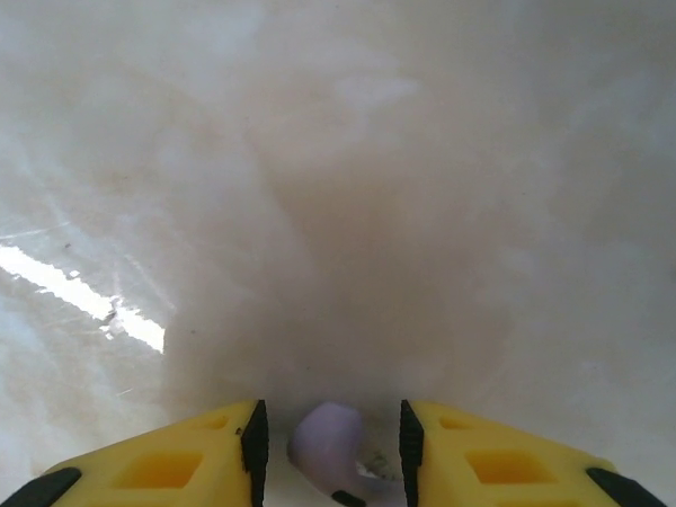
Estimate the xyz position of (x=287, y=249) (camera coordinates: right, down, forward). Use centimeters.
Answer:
(-1.0, -0.1, 8.8)

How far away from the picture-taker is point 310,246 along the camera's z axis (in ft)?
0.288

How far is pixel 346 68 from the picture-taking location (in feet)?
0.272

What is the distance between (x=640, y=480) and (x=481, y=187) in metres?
0.081

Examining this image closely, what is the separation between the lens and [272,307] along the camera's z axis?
8.9cm

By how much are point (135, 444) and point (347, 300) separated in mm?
45

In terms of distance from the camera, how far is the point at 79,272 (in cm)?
8.5

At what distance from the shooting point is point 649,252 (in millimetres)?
95

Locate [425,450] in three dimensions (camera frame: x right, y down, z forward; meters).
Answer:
(0.015, 0.033, 0.074)

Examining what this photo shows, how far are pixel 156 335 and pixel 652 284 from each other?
10.6cm

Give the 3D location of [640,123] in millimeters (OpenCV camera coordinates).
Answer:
(61, -26, 90)

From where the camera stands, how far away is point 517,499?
57mm

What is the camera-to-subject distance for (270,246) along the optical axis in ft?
0.286

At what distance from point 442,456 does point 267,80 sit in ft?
0.232

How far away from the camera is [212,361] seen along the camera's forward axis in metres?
0.090

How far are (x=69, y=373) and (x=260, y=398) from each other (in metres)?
0.039

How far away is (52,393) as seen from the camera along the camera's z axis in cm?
8.8

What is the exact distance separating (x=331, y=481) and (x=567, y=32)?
101 mm
